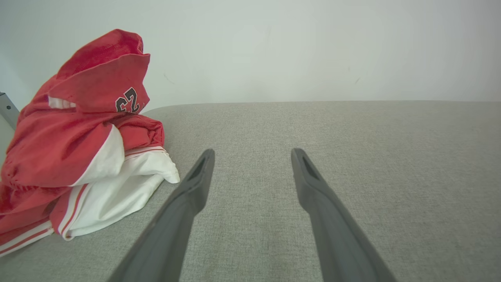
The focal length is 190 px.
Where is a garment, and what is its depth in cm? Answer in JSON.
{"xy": [86, 169], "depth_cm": 16.9}
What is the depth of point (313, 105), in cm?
40.4
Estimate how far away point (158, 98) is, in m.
0.634
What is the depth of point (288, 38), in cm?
51.6
